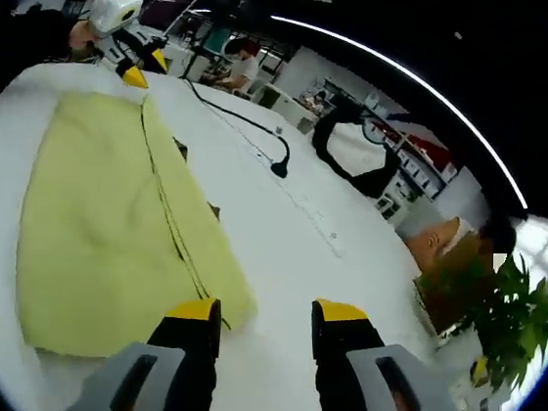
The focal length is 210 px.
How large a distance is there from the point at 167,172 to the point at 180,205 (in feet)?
0.175

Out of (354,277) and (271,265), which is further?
(354,277)

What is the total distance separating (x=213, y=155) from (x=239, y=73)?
2.124 meters

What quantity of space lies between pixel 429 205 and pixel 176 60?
2442 mm

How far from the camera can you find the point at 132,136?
0.225 m

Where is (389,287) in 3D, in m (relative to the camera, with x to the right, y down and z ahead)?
(0.256, 0.178, 0.376)

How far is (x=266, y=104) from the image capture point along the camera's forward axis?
3362mm

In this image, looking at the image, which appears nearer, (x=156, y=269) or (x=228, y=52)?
(x=156, y=269)

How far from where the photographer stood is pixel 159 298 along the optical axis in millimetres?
121

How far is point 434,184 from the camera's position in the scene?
3.526m

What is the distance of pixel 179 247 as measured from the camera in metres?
0.166

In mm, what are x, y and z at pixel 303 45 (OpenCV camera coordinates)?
(966, -4930, 4918)

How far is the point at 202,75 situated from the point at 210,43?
559 mm

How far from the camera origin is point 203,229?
0.648 feet

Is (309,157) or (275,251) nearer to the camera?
(275,251)

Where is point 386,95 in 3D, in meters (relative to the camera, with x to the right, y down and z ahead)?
(2.883, -2.810, 4.170)

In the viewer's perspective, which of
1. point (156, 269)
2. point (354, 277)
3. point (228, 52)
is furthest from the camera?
point (228, 52)

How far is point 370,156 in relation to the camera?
2.959 feet

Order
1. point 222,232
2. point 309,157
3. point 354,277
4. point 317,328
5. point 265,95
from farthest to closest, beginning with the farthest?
point 265,95, point 309,157, point 354,277, point 222,232, point 317,328

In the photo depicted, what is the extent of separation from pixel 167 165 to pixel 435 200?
4922mm

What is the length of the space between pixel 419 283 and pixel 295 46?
22.857 ft

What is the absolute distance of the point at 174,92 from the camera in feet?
1.469

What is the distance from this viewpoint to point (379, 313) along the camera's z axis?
28.2 centimetres
